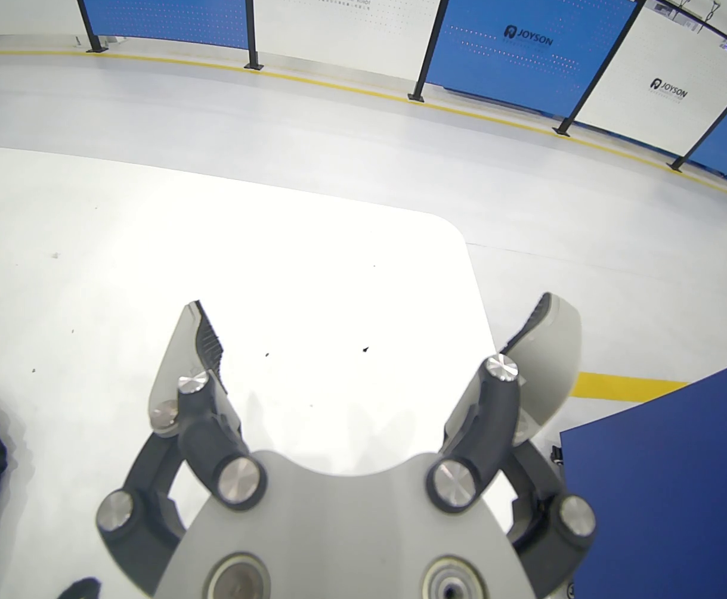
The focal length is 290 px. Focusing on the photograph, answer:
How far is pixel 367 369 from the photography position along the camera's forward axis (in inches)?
10.62

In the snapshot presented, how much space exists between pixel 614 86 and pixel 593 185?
3.753 feet

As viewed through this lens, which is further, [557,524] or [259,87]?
[259,87]

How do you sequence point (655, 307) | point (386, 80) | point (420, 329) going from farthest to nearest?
point (386, 80) > point (655, 307) > point (420, 329)

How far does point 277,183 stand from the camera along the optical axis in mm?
1431

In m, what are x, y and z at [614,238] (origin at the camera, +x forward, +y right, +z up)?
(1.704, 1.538, 0.373)

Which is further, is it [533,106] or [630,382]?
[533,106]

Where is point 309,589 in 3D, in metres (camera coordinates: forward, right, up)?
(0.047, -0.009, -0.049)

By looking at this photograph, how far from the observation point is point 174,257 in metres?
0.302

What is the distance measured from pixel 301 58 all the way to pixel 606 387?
3018mm

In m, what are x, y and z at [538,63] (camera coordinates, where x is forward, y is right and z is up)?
(2.197, 1.460, 1.960)

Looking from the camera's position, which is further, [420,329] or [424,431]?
[420,329]

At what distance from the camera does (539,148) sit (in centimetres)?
230.2

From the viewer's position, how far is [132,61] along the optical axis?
83.91 inches

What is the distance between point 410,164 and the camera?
176.6cm

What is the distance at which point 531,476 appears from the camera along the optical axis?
0.080 meters

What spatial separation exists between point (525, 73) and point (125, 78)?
3.216 meters

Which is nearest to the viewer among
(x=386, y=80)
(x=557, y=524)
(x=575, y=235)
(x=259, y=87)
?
(x=557, y=524)

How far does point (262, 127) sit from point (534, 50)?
227.4cm

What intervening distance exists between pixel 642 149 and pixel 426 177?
10.291 feet

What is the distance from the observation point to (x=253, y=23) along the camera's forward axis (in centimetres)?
203.7

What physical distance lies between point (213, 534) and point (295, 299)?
25.7 cm

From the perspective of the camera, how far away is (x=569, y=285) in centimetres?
137.2
